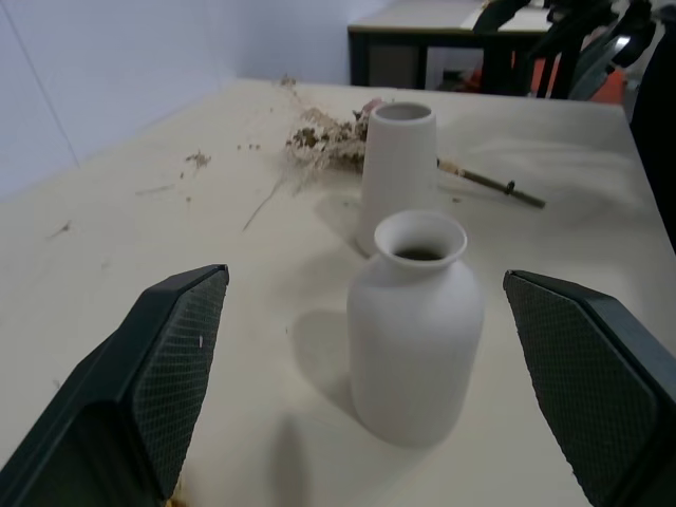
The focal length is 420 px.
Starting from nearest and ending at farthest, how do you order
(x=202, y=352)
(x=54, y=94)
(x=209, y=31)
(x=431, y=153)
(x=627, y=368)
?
(x=627, y=368) < (x=202, y=352) < (x=431, y=153) < (x=54, y=94) < (x=209, y=31)

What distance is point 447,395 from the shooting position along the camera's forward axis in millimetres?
227

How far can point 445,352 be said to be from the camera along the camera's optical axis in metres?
0.21

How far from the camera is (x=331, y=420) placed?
0.27 meters

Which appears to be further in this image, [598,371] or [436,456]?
[436,456]

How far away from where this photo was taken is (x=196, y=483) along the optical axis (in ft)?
0.80

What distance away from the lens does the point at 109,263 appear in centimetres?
43.0

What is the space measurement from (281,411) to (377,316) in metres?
0.12

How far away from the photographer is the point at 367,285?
0.22 metres

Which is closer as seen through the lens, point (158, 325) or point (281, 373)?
point (158, 325)

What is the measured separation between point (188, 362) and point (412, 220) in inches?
6.60

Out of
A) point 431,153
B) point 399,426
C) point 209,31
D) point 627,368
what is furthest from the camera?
point 209,31

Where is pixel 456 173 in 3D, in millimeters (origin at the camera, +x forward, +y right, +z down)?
(508, 145, -100)

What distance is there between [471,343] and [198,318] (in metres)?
0.17

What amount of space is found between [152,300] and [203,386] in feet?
0.07

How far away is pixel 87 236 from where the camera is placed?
1.570 ft

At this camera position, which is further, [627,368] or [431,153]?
[431,153]

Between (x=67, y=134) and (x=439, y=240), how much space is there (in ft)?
1.91

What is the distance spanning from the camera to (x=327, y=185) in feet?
1.74

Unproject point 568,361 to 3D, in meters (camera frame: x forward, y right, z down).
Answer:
(0.077, 0.043, 0.020)

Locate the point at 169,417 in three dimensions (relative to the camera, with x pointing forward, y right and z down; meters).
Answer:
(0.069, -0.028, 0.027)

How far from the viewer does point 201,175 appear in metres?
0.58

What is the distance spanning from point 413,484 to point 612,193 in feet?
1.42
